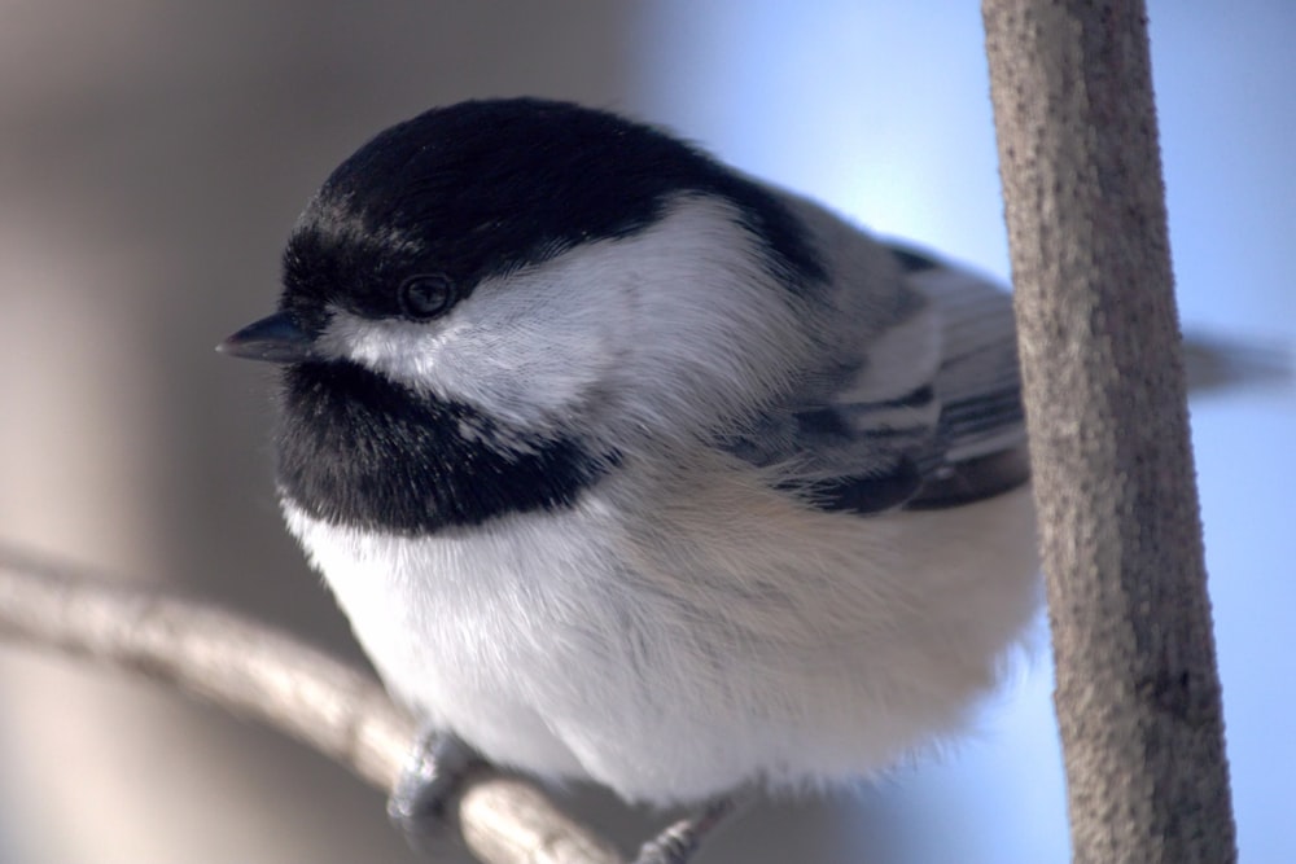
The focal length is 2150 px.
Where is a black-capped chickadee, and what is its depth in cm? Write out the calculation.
Position in the image: (643, 455)
Edges: (287, 254), (999, 656)
Span in pixels = √((999 − 287)² + (656 − 254)²) = 818 px
Physical span ≈ 6.4 cm
Depth = focal length × physical span ÷ span in pixels = 2150 × 6.4 ÷ 818 = 16.8 cm
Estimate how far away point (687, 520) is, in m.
0.167
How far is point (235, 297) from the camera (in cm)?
23.0
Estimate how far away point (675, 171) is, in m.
0.168
